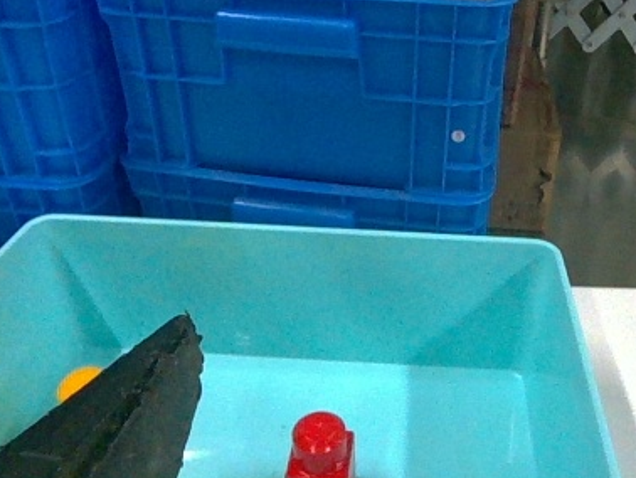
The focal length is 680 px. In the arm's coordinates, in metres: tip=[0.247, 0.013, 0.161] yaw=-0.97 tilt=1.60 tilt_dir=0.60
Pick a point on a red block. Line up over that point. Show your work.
Red block: pixel (320, 468)
Where the gripper would land: below the picture
Offset right in the picture ≈ -0.051 m
Offset up in the picture ≈ 0.140 m
Picture right, in the arm's axes = (cos(yaw), sin(yaw)) = (cos(-0.97), sin(-0.97)) = (0.565, -0.825)
Picture up, in the arm's axes = (-sin(yaw), cos(yaw)) = (0.825, 0.565)
Move = offset right · picture right + offset up · picture up = -0.051 · (0.565, -0.825) + 0.140 · (0.825, 0.565) = (0.087, 0.121) m
Target = tip + move = (0.247, 0.013) + (0.087, 0.121) = (0.334, 0.134) m
Distance to move = √(0.087² + 0.121²) = 0.149 m
Lined up before the move (within 0.02 m)? 0.149 ≥ 0.02, so no
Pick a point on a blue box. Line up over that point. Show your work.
Blue box: pixel (288, 276)
Where the gripper would land: below the picture
Offset right in the picture ≈ -0.085 m
Offset up in the picture ≈ 0.257 m
Picture right, in the arm's axes = (cos(yaw), sin(yaw)) = (cos(-0.97), sin(-0.97)) = (0.565, -0.825)
Picture up, in the arm's axes = (-sin(yaw), cos(yaw)) = (0.825, 0.565)
Move = offset right · picture right + offset up · picture up = -0.085 · (0.565, -0.825) + 0.257 · (0.825, 0.565) = (0.164, 0.215) m
Target = tip + move = (0.247, 0.013) + (0.164, 0.215) = (0.411, 0.228) m
Distance to move = √(0.164² + 0.215²) = 0.270 m
Lined up before the move (within 0.02 m)? 0.270 ≥ 0.02, so no
